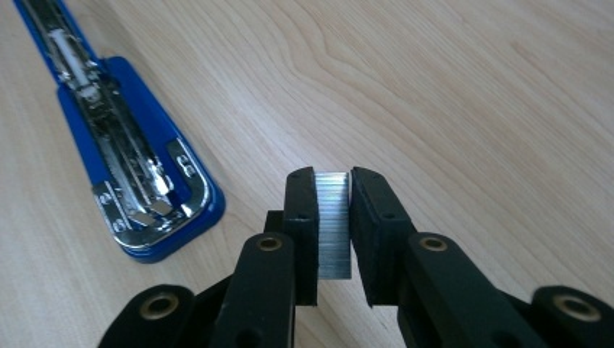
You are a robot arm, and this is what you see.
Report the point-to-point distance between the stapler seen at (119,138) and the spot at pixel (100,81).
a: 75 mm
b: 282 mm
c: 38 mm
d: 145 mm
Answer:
c
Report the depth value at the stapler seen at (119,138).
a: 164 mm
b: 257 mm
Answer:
a
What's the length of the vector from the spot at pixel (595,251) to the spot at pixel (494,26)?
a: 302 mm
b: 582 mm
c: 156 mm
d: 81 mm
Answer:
c
